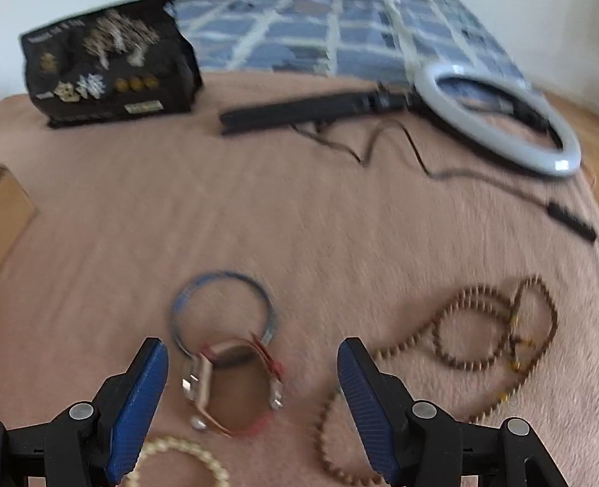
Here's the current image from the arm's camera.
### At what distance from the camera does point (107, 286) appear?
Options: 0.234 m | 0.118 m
0.234 m

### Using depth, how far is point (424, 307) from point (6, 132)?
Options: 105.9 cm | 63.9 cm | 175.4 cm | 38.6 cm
63.9 cm

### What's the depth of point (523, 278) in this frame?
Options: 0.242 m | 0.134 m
0.242 m

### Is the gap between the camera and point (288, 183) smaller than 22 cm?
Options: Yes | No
No

